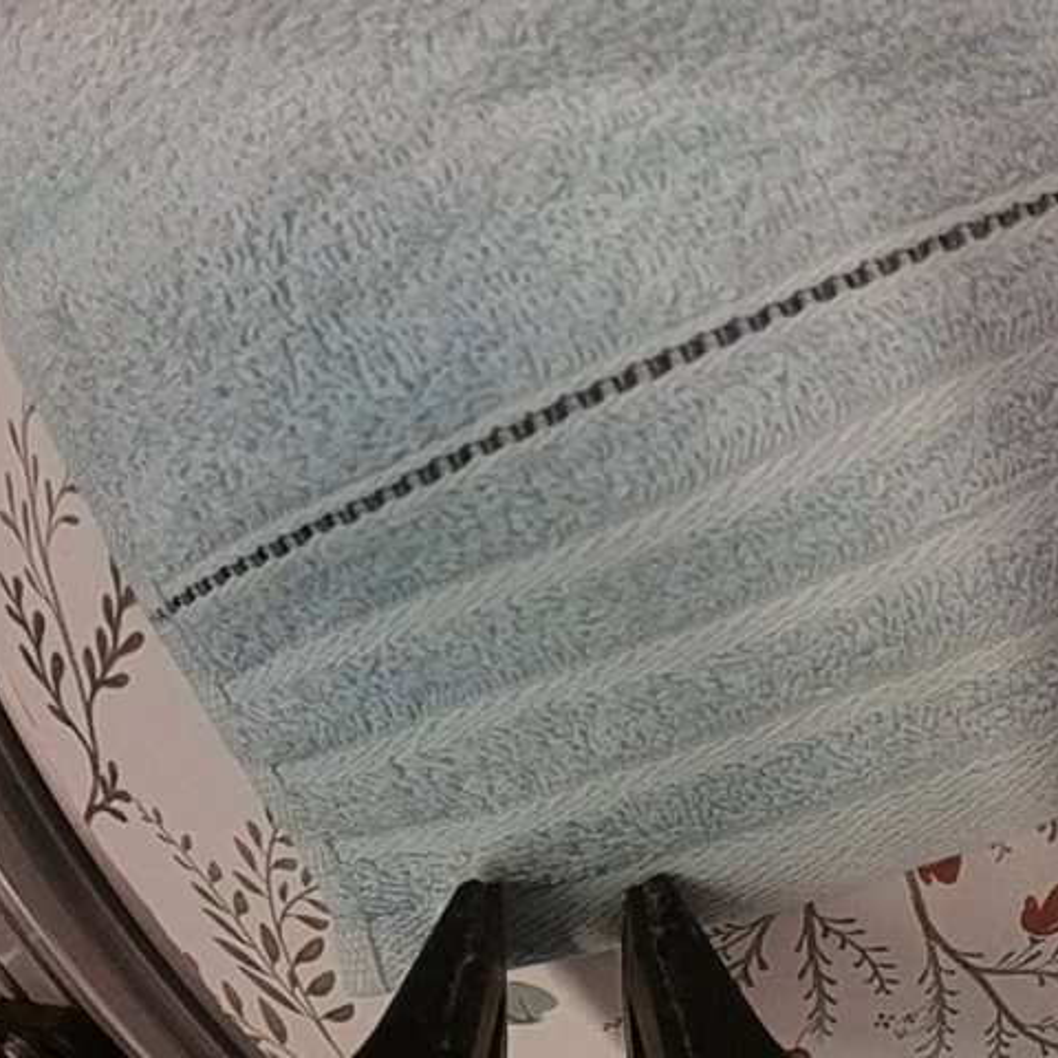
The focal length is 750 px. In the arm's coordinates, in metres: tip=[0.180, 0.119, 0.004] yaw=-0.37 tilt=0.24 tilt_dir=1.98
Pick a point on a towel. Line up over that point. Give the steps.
Towel: pixel (642, 439)
Where the gripper would land: (565, 906)
Offset right in the image ≈ 0.009 m
Offset up in the image ≈ 0.062 m
Image right, in the arm's axes = (cos(yaw), sin(yaw)) = (cos(-0.37), sin(-0.37)) = (0.932, -0.362)
Image up, in the arm's axes = (-sin(yaw), cos(yaw)) = (0.362, 0.932)
Move = offset right × image right + offset up × image up = 0.009 × (0.932, -0.362) + 0.062 × (0.362, 0.932) = (0.031, 0.055) m
Goal = tip + move = (0.180, 0.119) + (0.031, 0.055) = (0.211, 0.174) m
Length of the move = √(0.031² + 0.055²) = 0.063 m
Lined up to begin with (within 0.02 m)? 0.063 ≥ 0.02, so no
